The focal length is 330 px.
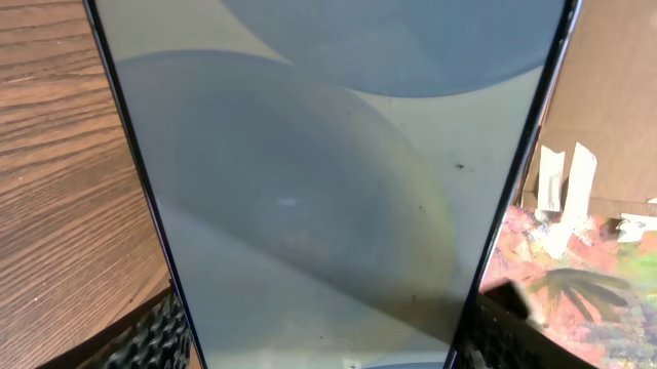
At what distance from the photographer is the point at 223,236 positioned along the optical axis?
71 mm

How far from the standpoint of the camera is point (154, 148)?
0.063 metres

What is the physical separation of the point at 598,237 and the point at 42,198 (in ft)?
3.652

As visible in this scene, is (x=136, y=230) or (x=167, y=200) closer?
(x=167, y=200)

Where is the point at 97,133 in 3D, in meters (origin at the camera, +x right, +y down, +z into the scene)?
(-0.152, -0.034, 0.215)

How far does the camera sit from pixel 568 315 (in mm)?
1011

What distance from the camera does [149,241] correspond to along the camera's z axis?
0.884 feet

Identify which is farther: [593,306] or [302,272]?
[593,306]

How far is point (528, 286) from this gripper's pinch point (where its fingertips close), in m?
1.124

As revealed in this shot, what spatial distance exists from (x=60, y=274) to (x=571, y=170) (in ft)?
3.180

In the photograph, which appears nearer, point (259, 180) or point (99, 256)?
point (259, 180)

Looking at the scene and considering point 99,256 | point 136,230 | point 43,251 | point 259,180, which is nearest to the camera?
point 259,180

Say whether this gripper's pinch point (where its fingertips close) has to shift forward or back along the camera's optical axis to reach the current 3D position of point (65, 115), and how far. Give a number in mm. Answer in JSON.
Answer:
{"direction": "forward", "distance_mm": 100}

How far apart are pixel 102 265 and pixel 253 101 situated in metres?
0.238

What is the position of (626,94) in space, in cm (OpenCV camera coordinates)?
(63.1, -19.2, 70.1)

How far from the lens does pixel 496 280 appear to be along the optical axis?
3.373 ft

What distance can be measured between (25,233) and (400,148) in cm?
22.2

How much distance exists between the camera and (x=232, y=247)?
0.073 meters

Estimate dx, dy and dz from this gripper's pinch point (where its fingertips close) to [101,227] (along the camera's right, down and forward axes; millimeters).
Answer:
(-156, -5, 132)

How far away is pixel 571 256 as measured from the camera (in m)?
0.915

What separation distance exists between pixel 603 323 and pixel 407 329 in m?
1.265

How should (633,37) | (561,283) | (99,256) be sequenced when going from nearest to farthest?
(99,256), (633,37), (561,283)

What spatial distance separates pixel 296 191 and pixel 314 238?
1.2 cm

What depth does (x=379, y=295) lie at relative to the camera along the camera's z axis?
78 mm

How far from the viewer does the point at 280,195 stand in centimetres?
6.7

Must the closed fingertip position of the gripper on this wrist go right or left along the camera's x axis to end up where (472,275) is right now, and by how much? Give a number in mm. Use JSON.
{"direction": "right", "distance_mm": 33}

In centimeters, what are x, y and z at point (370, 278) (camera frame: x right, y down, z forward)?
(0.9, 2.1, 7.5)
